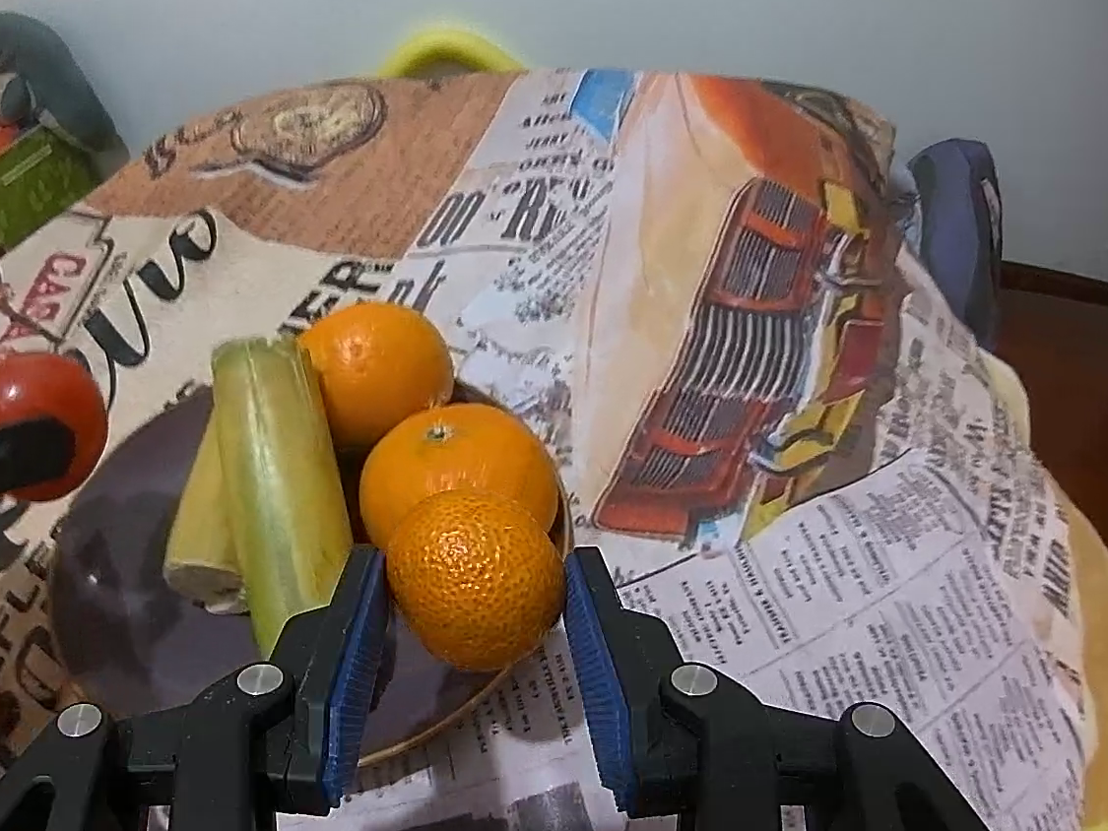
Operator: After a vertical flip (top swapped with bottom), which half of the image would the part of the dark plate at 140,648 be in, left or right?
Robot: left
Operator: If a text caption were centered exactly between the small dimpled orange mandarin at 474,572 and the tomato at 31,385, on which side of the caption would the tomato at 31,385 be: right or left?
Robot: left
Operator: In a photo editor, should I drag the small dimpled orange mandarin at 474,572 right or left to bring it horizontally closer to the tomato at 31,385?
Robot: left
